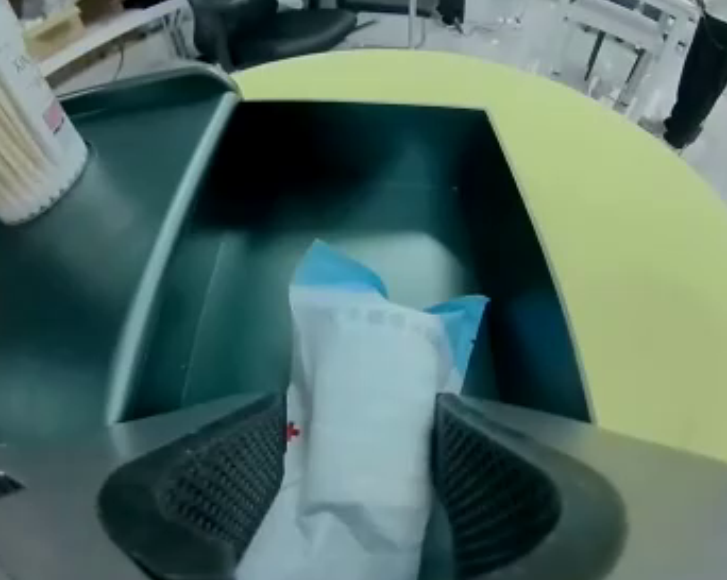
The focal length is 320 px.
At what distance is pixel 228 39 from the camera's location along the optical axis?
90.8 centimetres

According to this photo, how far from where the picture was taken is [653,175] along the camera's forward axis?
0.707ft

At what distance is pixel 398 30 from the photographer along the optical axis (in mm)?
2026

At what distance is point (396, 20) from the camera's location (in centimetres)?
214.9

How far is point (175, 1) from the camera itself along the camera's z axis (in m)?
0.919

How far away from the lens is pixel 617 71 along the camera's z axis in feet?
5.208

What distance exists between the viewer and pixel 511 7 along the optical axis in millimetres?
2214

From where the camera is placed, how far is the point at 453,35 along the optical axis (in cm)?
193.3
